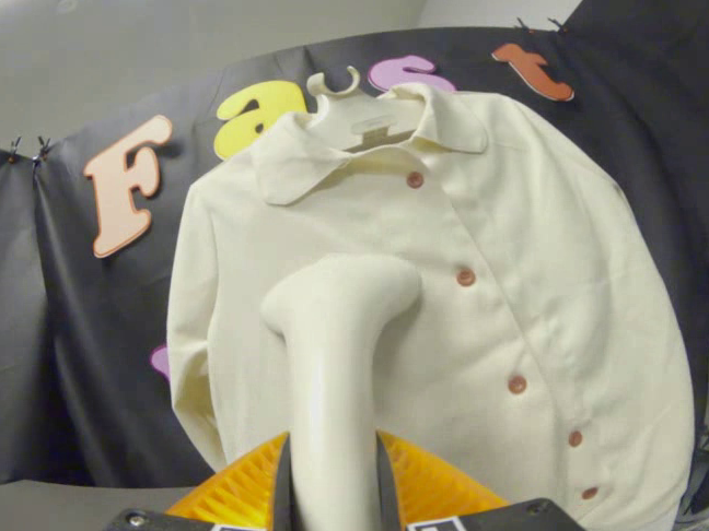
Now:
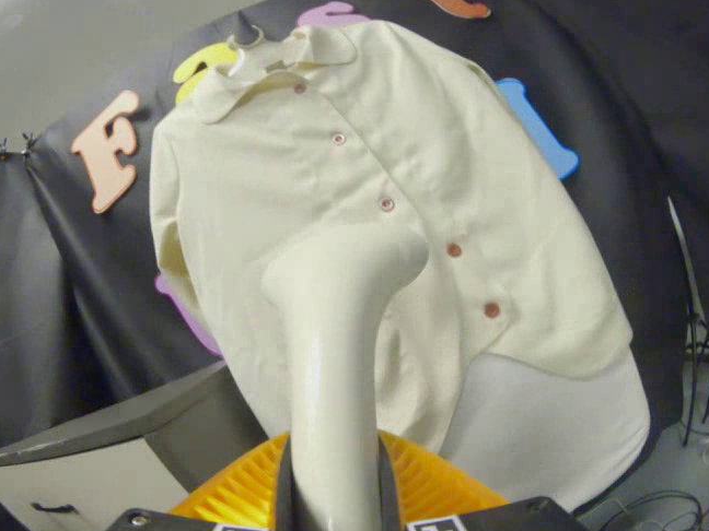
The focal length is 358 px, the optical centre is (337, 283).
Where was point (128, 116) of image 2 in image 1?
[155, 147]
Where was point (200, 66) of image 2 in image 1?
[251, 104]
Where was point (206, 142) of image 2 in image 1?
[264, 231]
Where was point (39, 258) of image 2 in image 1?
[22, 291]
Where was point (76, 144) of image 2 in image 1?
[90, 166]
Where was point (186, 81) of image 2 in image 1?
[232, 120]
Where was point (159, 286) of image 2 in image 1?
[155, 361]
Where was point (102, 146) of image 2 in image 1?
[118, 177]
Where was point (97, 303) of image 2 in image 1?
[80, 359]
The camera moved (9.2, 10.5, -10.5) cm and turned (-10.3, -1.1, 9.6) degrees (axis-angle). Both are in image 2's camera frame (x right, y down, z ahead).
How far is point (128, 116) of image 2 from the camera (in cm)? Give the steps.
Match in image 1: (155, 147)
Lens distortion: too large to triangulate
Depth by eye: about 72.1 cm
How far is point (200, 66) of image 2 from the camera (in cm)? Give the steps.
Match in image 1: (251, 104)
Lens distortion: too large to triangulate
Depth by eye: about 71.7 cm
